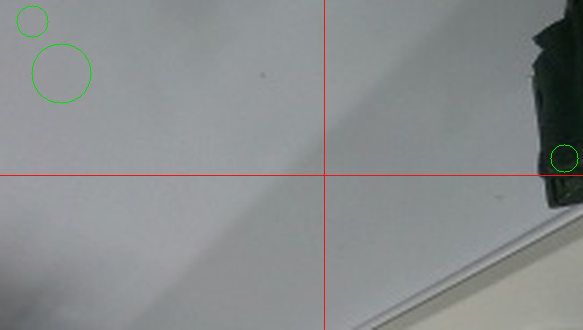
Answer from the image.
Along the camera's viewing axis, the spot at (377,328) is 10.6 in out.
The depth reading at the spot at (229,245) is 10.0 in.
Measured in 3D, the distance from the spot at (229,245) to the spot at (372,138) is 3.5 in.
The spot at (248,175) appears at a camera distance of 8.7 in.
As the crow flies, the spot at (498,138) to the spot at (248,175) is 3.6 in.
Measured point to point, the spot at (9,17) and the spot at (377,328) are 7.7 in apart.
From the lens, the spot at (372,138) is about 7.8 in away.
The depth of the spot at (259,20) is 6.9 in.
